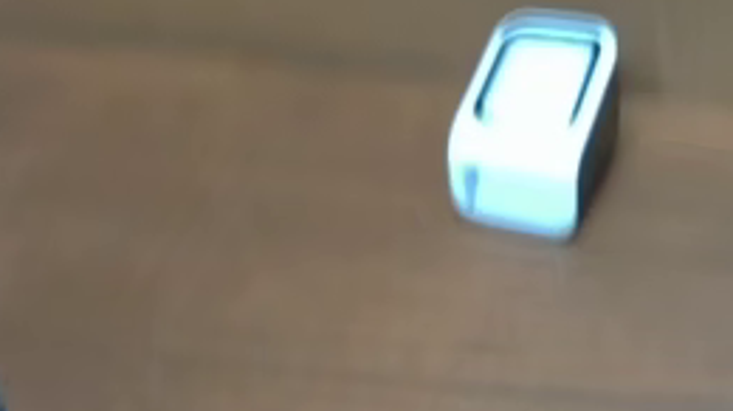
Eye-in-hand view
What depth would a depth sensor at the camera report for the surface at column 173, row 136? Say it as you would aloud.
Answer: seven hundred seventy-seven millimetres
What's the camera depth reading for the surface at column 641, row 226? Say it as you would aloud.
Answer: five hundred seventy millimetres
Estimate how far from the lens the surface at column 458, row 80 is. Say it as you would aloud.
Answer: seven hundred forty-five millimetres
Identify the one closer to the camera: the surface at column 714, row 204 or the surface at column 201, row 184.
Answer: the surface at column 714, row 204
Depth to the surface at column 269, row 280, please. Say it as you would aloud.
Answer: six hundred fourteen millimetres
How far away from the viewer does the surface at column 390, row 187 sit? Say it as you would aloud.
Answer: six hundred sixty millimetres
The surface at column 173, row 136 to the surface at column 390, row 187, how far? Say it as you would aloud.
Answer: two hundred seventeen millimetres
